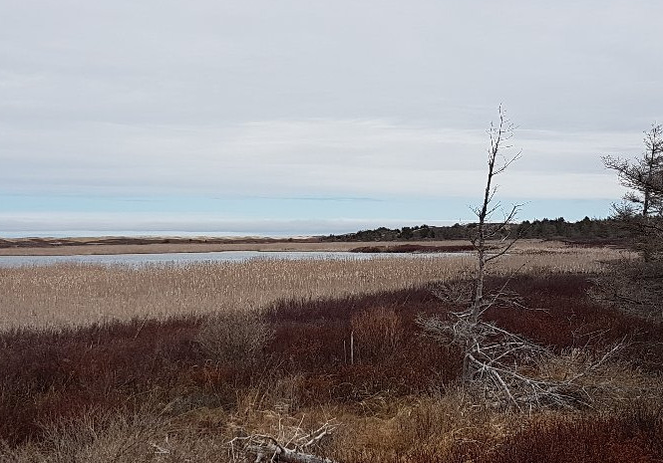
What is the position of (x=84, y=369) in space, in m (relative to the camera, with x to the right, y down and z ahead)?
(-3.62, 2.03, 8.59)

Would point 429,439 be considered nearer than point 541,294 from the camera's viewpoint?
Yes

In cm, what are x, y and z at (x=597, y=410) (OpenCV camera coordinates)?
(298, 203, 681)

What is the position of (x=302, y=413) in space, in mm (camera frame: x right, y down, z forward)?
(-356, 2222, 7219)

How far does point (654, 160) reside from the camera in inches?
304

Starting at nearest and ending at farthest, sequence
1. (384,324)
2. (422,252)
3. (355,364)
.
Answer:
(355,364) < (384,324) < (422,252)

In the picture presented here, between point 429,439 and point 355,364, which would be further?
point 355,364

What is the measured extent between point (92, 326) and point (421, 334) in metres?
7.52

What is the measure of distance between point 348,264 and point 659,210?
73.4ft

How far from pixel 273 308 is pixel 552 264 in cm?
1856

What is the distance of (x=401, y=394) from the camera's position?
8.15 m

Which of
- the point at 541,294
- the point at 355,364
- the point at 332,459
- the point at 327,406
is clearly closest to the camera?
the point at 332,459

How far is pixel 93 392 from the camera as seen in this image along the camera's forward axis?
24.5 feet

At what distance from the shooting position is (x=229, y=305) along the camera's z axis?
16172 mm

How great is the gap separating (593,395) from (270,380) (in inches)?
162

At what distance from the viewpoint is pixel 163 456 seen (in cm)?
432

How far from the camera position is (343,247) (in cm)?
7316

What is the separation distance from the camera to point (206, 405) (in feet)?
25.2

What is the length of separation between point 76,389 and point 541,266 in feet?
79.1

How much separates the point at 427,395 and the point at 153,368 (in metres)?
4.10

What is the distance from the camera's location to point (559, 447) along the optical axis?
16.2 feet

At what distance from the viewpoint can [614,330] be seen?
12.1 m

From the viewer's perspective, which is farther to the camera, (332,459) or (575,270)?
(575,270)
